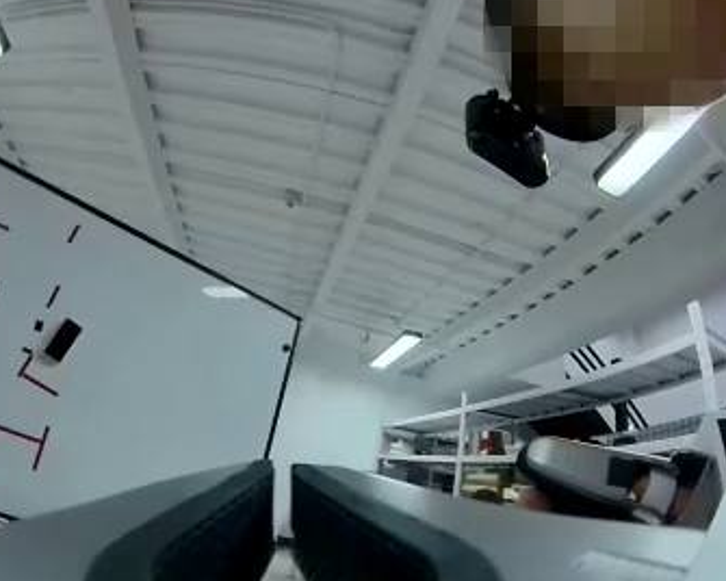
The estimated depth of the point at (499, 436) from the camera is 2.5 m.
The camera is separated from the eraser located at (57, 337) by 0.6 m.
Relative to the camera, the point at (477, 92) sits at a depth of 1.6 m.
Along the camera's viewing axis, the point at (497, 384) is 4.2 m out.
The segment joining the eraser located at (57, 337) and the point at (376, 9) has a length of 1.8 m.
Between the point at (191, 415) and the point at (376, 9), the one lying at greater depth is the point at (376, 9).
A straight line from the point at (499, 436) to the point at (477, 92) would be 2.5 m long.
